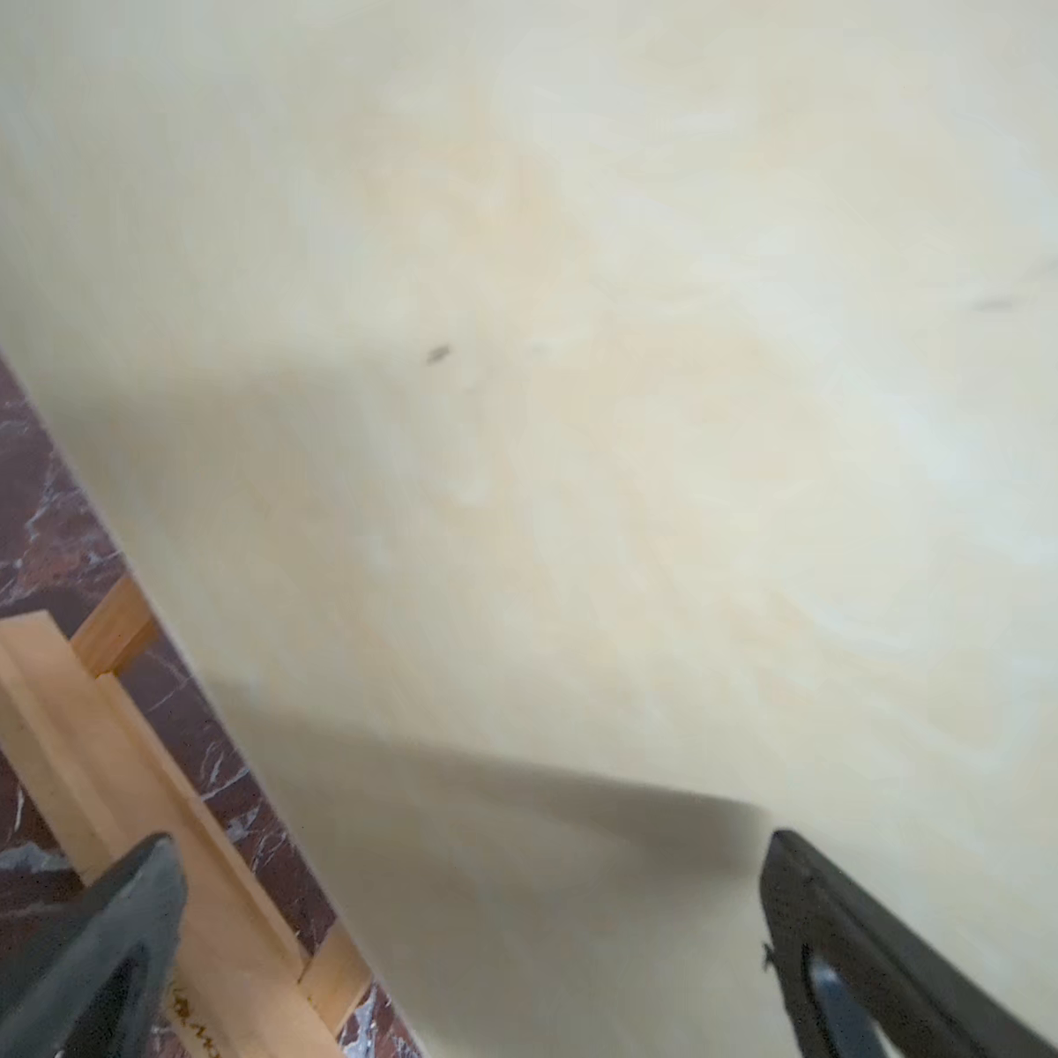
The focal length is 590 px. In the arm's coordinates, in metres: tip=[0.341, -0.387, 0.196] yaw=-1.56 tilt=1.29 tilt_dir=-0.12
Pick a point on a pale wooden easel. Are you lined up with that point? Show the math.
Pale wooden easel: pixel (261, 1001)
Spot straight below the gripper: (374, 944)
Offset right in the picture ≈ -0.011 m
Offset up in the picture ≈ 0.001 m
Picture right, in the arm's axes = (cos(yaw), sin(yaw)) = (cos(-1.56), sin(-1.56)) = (0.011, -1.000)
Picture up, in the arm's axes = (-sin(yaw), cos(yaw)) = (1.000, 0.011)
Move = offset right × picture right + offset up × picture up = -0.011 × (0.011, -1.000) + 0.001 × (1.000, 0.011) = (0.001, 0.011) m
New position = tip + move = (0.341, -0.387) + (0.001, 0.011) = (0.342, -0.376) m
Distance to move = √(0.001² + 0.011²) = 0.011 m
Lined up (within 0.02 m)? 0.011 < 0.02, so yes
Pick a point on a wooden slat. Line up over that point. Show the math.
Wooden slat: pixel (338, 975)
Spot straight below the gripper: (374, 944)
Offset right in the picture ≈ 0.010 m, ignoring height (the point only appears left of the landing spot because of the viewpoint)
Offset up in the picture ≈ 0.008 m, ignoring height (the point only appears below the landing spot because of the viewpoint)
Picture right, in the arm's axes = (cos(yaw), sin(yaw)) = (cos(-1.56), sin(-1.56)) = (0.011, -1.000)
Picture up, in the arm's axes = (-sin(yaw), cos(yaw)) = (1.000, 0.011)
Move = offset right × picture right + offset up × picture up = 0.010 × (0.011, -1.000) + 0.008 × (1.000, 0.011) = (0.008, -0.010) m
New position = tip + move = (0.341, -0.387) + (0.008, -0.010) = (0.349, -0.397) m
Distance to move = √(0.008² + (-0.010)²) = 0.013 m
Lined up before the move (within 0.02 m)? 0.013 < 0.02, so yes
